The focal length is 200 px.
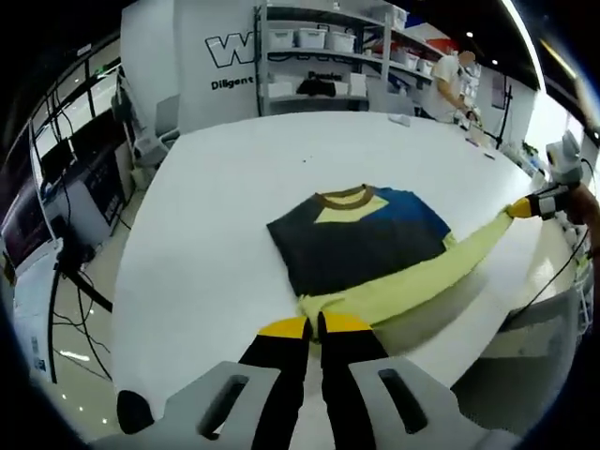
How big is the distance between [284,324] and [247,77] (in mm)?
2709

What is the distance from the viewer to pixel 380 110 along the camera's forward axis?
135.5 centimetres

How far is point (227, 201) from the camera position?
40.6cm

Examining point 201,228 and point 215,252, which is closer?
point 215,252

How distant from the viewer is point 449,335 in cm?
19.7

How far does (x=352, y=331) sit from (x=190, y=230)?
36.0 centimetres

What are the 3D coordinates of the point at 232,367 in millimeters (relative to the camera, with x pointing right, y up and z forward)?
(-27, -53, 57)

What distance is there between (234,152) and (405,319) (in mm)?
636

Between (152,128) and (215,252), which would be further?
(152,128)

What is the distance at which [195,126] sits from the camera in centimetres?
203.5

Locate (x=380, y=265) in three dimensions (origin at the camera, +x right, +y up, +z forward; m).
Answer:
(0.116, -0.062, 0.285)

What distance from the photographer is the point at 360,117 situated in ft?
3.111

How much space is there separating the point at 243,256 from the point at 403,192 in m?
0.377

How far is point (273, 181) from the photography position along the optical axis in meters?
0.458

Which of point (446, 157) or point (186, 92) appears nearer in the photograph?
point (446, 157)

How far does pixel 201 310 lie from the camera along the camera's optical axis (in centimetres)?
23.5

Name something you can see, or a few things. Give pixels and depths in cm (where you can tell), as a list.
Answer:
- tabletop [206, 233]: 33.9 cm
- yellow sleeve [412, 276]
- shirt [361, 240]: 32.2 cm

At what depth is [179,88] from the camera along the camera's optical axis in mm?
1542
